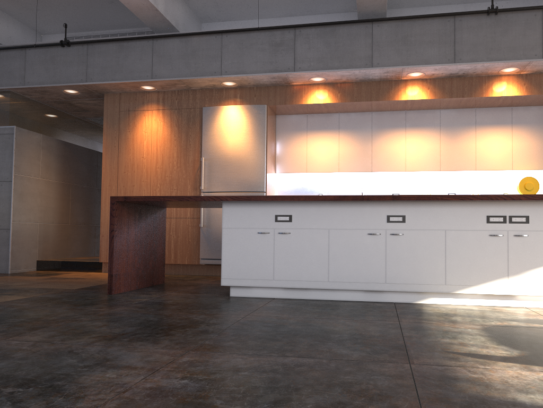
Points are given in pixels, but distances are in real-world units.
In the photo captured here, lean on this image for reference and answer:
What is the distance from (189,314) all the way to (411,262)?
78.2 inches

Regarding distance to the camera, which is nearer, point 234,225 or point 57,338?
point 57,338

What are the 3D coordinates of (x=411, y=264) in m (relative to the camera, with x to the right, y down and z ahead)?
(1.07, 0.45, 4.19)

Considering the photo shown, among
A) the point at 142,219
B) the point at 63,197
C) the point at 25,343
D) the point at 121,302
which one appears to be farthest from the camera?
the point at 63,197

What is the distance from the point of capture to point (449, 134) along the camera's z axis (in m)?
6.75

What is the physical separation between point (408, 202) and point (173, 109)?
4161 millimetres

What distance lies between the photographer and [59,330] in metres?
2.87

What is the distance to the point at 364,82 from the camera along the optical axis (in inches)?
254

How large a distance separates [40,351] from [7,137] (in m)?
5.65

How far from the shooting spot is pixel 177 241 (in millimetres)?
6845

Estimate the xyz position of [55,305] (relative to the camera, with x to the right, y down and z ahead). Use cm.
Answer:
(-194, 75, 387)

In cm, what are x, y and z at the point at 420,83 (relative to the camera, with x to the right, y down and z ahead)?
(173, -176, 632)

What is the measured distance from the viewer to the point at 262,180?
260 inches

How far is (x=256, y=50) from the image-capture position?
6.24 meters

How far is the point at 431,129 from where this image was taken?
22.3ft

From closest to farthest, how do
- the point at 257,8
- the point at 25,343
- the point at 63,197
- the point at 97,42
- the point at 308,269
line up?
the point at 25,343
the point at 308,269
the point at 97,42
the point at 257,8
the point at 63,197

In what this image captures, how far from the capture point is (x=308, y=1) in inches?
268

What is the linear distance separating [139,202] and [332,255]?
2048mm

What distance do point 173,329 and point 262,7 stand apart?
5.54m

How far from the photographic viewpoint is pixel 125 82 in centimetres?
656

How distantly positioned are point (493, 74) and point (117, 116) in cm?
537

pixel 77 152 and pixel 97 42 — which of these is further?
pixel 77 152

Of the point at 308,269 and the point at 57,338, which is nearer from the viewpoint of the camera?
the point at 57,338
